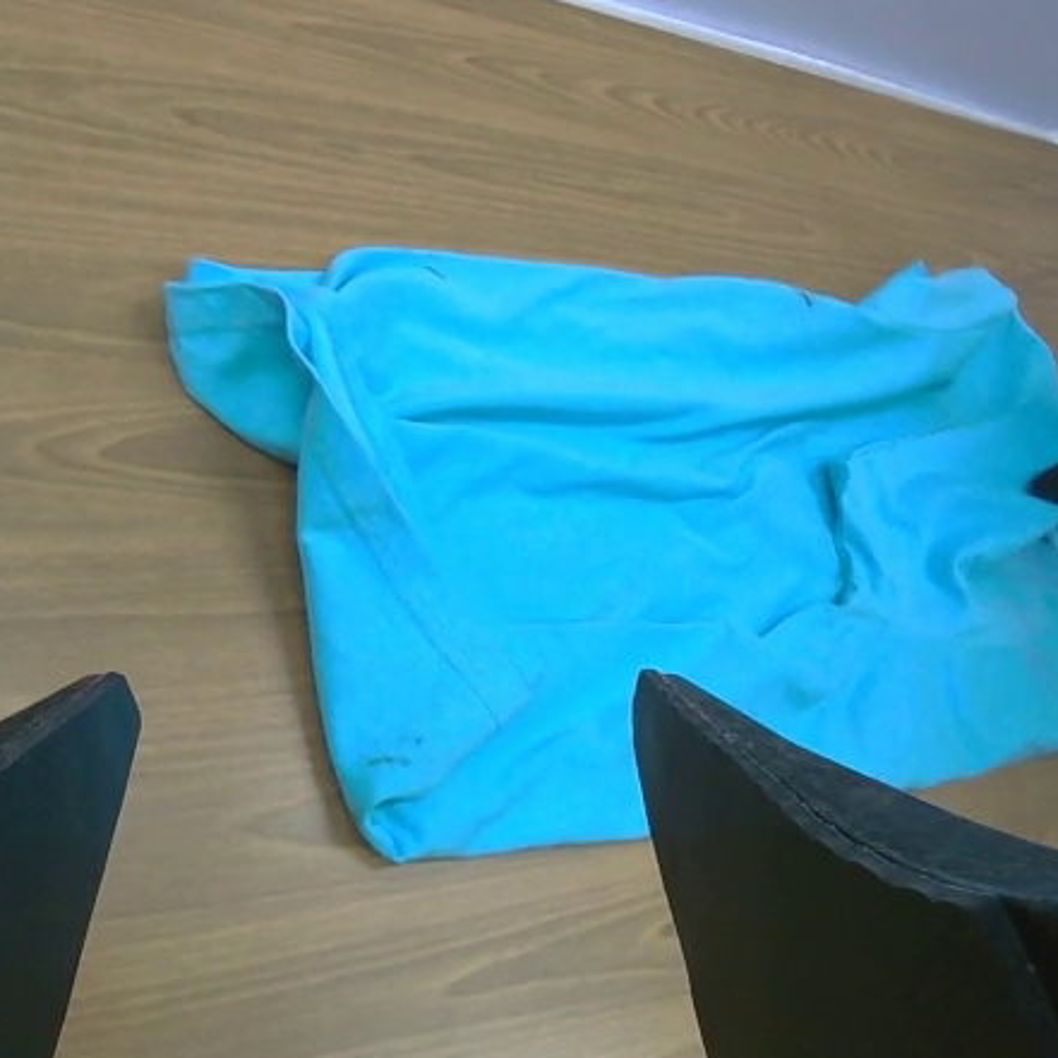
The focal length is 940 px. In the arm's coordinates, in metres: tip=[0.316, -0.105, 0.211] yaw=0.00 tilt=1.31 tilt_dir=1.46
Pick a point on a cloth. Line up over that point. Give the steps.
Cloth: pixel (581, 478)
Where the gripper would land: (182, 851)
Offset right in the picture ≈ 0.163 m
Offset up in the picture ≈ 0.172 m
Picture right, in the arm's axes = (cos(yaw), sin(yaw)) = (cos(0.00), sin(0.00)) = (1.000, 0.000)
Picture up, in the arm's axes = (-sin(yaw), cos(yaw)) = (0.000, 1.000)
Move = offset right * picture right + offset up * picture up = 0.163 * (1.000, 0.000) + 0.172 * (0.000, 1.000) = (0.163, 0.172) m
Target = tip + move = (0.316, -0.105) + (0.163, 0.172) = (0.479, 0.067) m
Distance to move = sqrt(0.163^2 + 0.172^2) = 0.237 m
Lined up before moving (within 0.02 m)? 0.237 >= 0.02, so no
